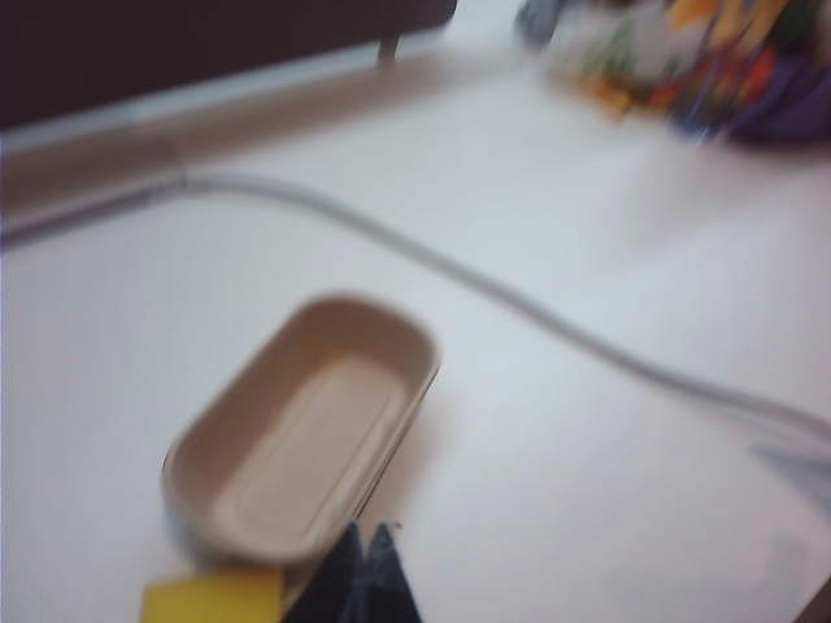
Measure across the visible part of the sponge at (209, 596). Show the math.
Actual size: about 7.0 cm
Edge pixels: (143, 596), (283, 596)
Size in pixels = 283 - 143 = 140 px
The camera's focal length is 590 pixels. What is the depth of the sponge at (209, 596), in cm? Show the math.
Distance from the camera = focal length * actual size / size in pixels = 590 * 7.0 / 140 = 29.5 cm
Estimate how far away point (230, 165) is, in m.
0.594
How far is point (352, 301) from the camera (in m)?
0.420
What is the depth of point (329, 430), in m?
0.401
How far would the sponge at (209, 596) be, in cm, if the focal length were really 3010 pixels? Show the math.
Distance from the camera = focal length * actual size / size in pixels = 3010 * 7.0 / 140 = 150.5 cm
